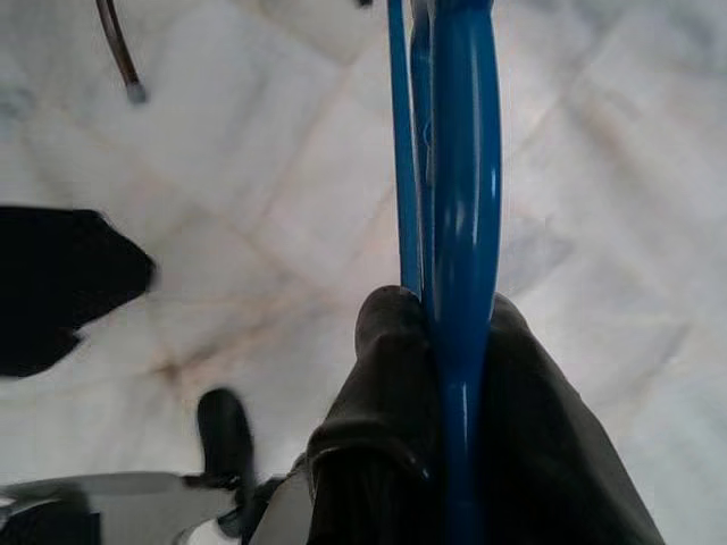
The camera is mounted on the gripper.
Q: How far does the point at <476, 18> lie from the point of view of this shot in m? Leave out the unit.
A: 0.064
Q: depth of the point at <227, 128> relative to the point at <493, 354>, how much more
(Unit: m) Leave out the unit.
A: 0.628
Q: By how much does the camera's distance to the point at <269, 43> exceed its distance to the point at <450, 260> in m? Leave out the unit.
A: 0.639
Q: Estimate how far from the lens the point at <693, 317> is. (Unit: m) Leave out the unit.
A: 0.636
